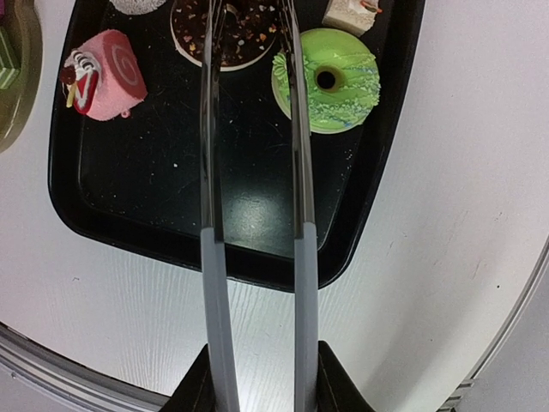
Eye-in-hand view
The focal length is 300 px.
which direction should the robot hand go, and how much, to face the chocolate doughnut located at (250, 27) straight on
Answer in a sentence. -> 0.3 inches left and 4.5 inches up should do it.
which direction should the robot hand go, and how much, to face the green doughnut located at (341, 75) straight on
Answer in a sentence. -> 1.8 inches right and 3.4 inches up should do it.
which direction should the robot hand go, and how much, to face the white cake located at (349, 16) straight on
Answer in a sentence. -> 2.0 inches right and 4.9 inches up should do it.
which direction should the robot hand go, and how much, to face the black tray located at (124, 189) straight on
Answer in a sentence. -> 4.4 inches left and 0.2 inches up should do it.
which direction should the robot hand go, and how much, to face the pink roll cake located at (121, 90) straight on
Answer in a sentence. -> 3.5 inches left and 3.2 inches up should do it.
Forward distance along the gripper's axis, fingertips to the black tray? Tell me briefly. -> Approx. 5.4 inches.
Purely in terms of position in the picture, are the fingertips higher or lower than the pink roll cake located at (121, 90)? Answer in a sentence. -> In the picture, the fingertips appear lower than the pink roll cake located at (121, 90).
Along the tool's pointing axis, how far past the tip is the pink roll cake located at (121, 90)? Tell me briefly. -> Estimated 4.4 inches.
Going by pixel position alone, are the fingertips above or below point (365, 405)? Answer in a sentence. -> In the shot, the fingertips are above point (365, 405).
